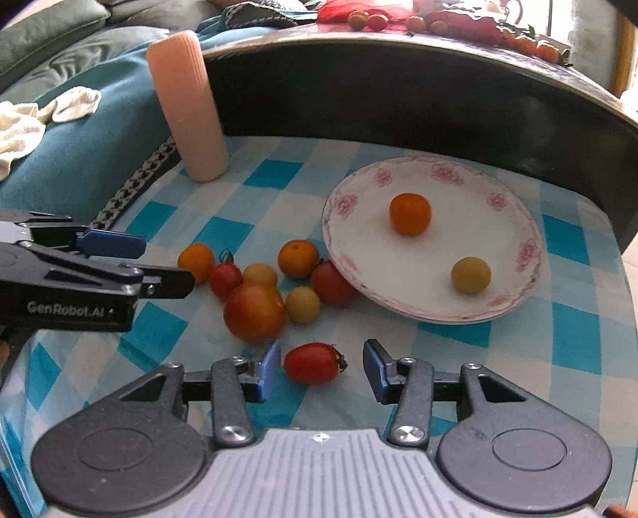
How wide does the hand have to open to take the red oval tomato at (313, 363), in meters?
0.03 m
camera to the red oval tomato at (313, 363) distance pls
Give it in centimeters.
15 cm
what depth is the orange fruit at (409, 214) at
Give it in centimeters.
22 cm
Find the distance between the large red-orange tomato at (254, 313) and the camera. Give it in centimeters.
18 cm
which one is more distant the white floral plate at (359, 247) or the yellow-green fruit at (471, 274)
the white floral plate
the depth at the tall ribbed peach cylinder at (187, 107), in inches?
10 in
